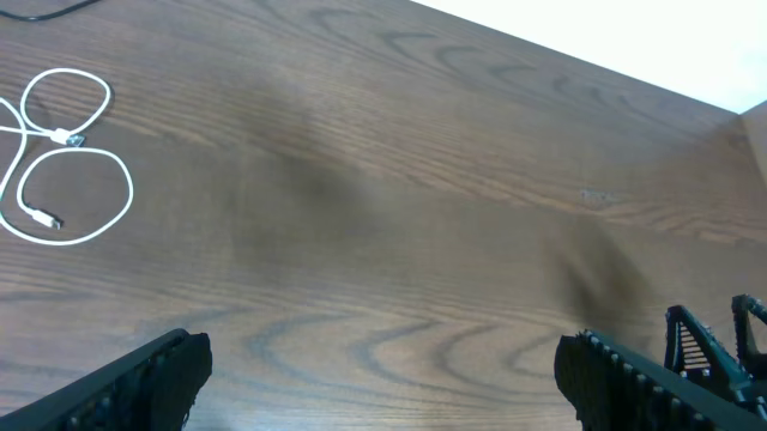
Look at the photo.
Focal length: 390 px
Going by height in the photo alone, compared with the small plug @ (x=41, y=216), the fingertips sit lower.
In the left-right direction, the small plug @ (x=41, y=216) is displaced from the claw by 32.9 centimetres to the left.
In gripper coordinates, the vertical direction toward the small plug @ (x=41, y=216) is down.
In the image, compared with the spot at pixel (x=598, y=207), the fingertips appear lower.
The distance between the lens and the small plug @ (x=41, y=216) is 36.7 centimetres.
